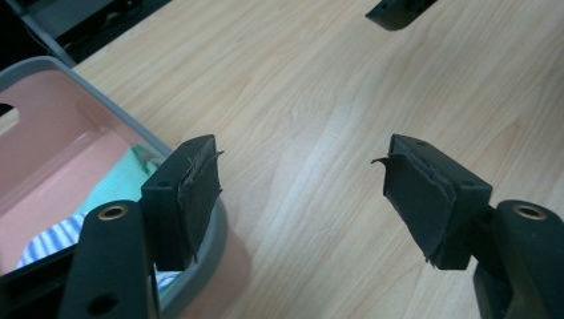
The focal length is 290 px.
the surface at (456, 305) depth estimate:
7 in.
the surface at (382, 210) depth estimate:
8 in.
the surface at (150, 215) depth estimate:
3 in.
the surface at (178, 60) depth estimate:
14 in.
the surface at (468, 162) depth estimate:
9 in.
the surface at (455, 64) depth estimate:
11 in.
